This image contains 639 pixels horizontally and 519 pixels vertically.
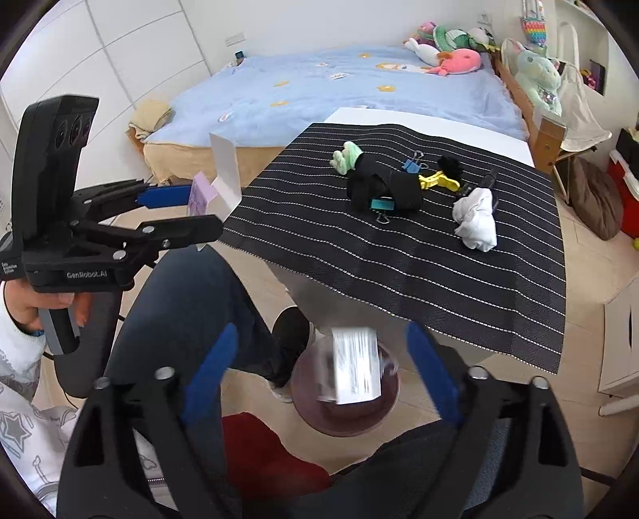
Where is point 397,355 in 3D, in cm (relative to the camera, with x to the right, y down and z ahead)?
(17.8, 21.9, 51.1)

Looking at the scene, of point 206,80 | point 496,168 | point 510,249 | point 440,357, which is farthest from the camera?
point 206,80

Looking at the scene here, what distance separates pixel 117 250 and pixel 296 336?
60.0 cm

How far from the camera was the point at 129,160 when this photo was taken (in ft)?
4.703

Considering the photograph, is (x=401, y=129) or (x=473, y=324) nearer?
(x=473, y=324)

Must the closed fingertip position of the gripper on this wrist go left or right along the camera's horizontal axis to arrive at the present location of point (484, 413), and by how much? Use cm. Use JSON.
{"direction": "right", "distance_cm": 4.9}

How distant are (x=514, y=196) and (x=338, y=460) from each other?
2.259ft

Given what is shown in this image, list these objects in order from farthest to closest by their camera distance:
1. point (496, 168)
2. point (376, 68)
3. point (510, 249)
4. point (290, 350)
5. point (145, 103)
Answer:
point (145, 103) → point (376, 68) → point (290, 350) → point (496, 168) → point (510, 249)

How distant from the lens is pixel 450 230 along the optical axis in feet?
0.745

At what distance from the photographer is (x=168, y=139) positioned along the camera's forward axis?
37.38 inches

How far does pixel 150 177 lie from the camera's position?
1658 mm

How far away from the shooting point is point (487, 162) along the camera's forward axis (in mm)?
274

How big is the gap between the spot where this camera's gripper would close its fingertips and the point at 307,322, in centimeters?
58.0

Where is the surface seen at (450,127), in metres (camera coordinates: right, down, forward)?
(0.230, -0.231, 0.342)

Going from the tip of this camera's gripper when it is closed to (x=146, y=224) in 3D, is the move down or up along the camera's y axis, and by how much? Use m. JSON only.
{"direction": "up", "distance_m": 0.056}

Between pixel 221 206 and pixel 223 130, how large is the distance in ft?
2.550

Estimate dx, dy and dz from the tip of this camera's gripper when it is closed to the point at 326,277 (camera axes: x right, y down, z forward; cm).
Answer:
(0.5, -2.0, 9.8)

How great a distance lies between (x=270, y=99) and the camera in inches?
30.66

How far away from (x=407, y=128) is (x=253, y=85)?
1.135 metres

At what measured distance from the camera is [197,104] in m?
1.063

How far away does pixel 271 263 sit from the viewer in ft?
0.830

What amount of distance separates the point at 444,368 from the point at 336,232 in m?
0.192

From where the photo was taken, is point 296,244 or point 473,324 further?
point 296,244

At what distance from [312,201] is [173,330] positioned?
217mm

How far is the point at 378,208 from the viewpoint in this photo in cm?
25.3

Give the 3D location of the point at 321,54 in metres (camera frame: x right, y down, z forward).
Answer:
(0.012, -1.320, 1.185)
